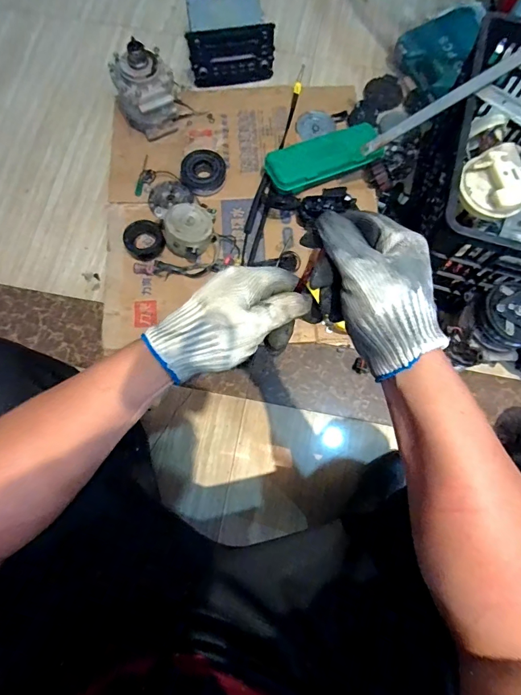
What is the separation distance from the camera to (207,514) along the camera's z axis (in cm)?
74.5

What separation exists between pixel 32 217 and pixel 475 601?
107.2cm

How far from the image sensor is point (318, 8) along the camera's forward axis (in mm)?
1144

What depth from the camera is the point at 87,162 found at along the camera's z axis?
0.980 m

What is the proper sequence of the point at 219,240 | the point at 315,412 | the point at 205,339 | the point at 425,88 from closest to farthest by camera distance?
1. the point at 205,339
2. the point at 315,412
3. the point at 219,240
4. the point at 425,88

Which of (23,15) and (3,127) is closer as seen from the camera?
(3,127)

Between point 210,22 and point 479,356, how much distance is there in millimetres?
1008

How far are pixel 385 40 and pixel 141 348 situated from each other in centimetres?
127.3

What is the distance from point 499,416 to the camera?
2.700ft

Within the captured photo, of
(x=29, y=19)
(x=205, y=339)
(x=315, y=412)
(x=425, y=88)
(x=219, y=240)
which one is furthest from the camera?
(x=29, y=19)

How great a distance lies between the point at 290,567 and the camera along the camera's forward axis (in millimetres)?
421

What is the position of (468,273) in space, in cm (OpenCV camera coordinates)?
(39.5, -14.1, 73.0)

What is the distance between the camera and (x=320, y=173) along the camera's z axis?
876 millimetres

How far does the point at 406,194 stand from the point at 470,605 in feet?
2.982

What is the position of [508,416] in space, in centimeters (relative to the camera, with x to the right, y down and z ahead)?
(53.7, 15.0, 82.8)

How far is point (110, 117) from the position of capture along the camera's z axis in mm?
1028

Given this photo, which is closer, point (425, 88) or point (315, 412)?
point (315, 412)

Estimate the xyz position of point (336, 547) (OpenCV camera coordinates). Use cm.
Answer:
(8.5, 22.4, 43.1)

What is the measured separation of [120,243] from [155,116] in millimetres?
336

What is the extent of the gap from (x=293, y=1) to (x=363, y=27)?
0.746 feet

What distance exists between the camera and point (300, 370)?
82.7 cm

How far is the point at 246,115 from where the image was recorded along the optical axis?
1.014 metres

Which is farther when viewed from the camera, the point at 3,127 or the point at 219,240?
the point at 3,127
